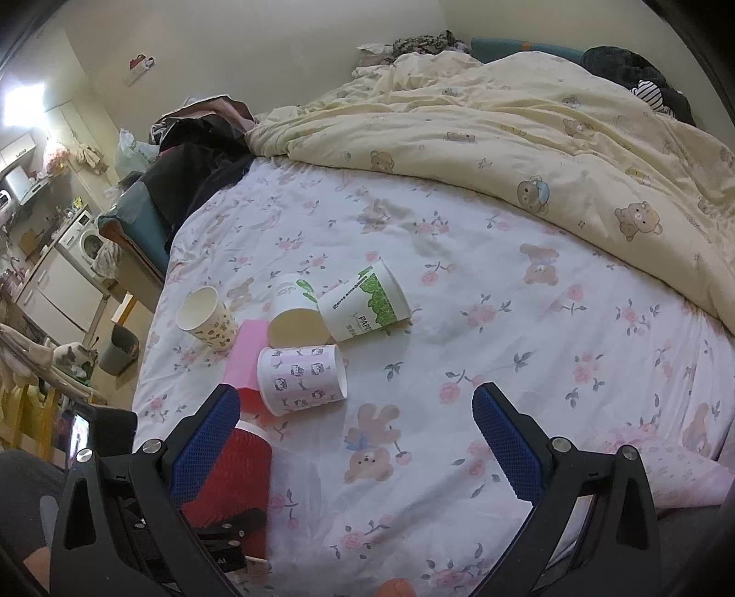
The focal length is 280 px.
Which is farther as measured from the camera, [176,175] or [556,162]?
[176,175]

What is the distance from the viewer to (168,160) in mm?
681

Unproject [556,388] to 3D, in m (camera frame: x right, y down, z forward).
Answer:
(0.178, 0.074, 0.197)

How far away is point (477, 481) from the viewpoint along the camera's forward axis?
0.585 ft

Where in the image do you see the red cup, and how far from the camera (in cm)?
[239,478], 19.0 cm

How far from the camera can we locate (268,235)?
1.658 ft

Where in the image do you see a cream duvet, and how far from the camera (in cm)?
[528, 133], 37.1 cm

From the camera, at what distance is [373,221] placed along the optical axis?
44.1 centimetres

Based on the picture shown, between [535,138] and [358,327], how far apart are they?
456 millimetres

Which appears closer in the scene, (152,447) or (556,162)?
(152,447)

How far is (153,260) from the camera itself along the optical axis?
0.55 metres

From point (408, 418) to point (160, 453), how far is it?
21.8 centimetres

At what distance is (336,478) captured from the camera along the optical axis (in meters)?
0.22

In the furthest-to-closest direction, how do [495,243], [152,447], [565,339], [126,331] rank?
1. [126,331]
2. [495,243]
3. [565,339]
4. [152,447]

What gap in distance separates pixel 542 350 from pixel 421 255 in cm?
19.7

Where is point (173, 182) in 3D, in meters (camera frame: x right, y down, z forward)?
(-0.557, -0.373, 0.672)

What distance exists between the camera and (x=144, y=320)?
1408 mm

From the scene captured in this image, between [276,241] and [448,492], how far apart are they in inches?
17.94

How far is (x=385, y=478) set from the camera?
20.7cm
